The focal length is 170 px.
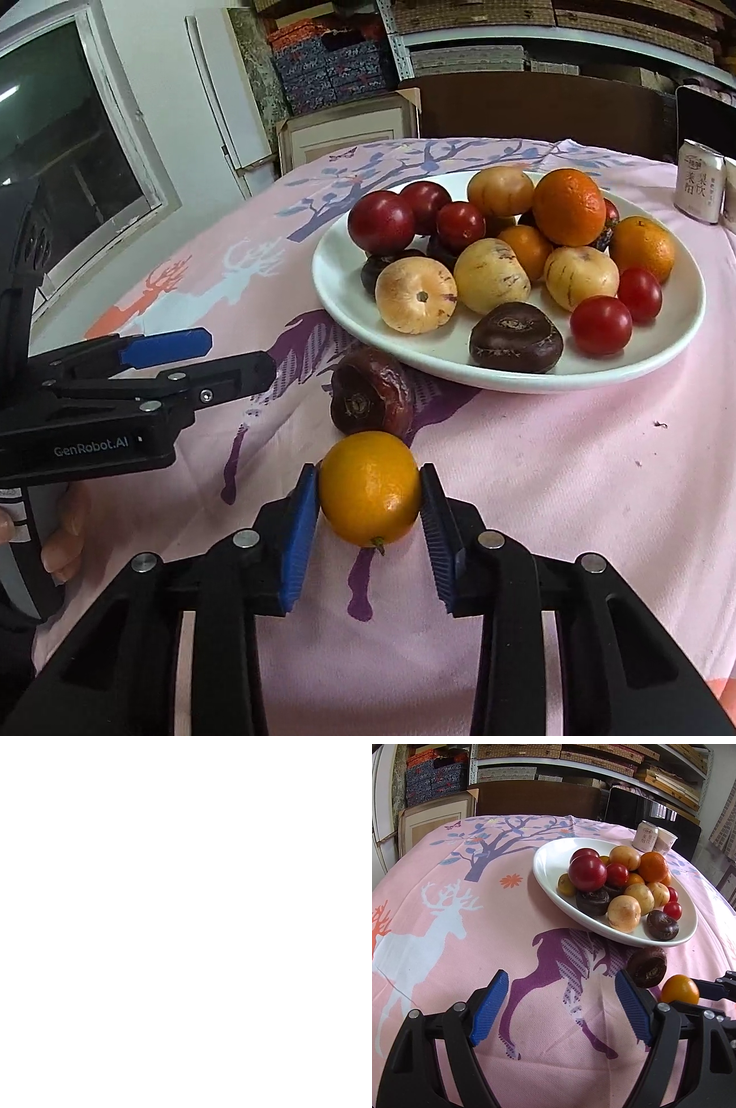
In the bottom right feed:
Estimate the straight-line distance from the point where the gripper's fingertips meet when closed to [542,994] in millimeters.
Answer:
26

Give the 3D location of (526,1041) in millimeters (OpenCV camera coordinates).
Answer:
(-21, 86, 107)

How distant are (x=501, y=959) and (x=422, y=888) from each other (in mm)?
178

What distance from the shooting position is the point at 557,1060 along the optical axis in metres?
0.099

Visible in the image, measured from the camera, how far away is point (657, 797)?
0.945 metres

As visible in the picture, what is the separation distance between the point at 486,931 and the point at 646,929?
18.5 cm

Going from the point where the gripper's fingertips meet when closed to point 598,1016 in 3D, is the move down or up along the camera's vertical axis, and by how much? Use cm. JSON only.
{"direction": "down", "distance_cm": 3.9}

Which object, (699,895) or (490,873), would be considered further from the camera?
(699,895)

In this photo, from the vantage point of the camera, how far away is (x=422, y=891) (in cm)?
19.3

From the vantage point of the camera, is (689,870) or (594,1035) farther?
(689,870)

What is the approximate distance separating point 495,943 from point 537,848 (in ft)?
0.750

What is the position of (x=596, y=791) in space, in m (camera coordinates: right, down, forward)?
(0.276, -0.918, 0.886)

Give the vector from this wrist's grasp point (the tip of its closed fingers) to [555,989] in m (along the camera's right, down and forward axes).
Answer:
(-0.004, 0.018, 0.010)

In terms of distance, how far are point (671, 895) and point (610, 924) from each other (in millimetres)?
141

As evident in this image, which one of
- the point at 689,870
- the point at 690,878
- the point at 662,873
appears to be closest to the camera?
the point at 662,873

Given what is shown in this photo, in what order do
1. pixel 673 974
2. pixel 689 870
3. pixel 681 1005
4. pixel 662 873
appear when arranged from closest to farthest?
1. pixel 681 1005
2. pixel 673 974
3. pixel 662 873
4. pixel 689 870

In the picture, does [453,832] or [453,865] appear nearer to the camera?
[453,865]

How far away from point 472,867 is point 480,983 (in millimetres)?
201

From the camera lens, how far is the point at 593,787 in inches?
34.22

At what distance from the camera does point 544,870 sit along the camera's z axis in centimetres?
22.1

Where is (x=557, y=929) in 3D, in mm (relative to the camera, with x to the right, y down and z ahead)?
(3, 4, 182)

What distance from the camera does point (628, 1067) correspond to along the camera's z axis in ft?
0.309

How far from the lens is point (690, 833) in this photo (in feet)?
3.234

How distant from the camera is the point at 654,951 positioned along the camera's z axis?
0.432 ft

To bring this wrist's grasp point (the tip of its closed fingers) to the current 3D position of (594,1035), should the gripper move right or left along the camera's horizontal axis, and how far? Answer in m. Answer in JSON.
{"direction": "right", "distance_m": 0.026}

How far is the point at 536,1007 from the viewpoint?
12.8cm

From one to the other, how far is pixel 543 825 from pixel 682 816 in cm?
139.0
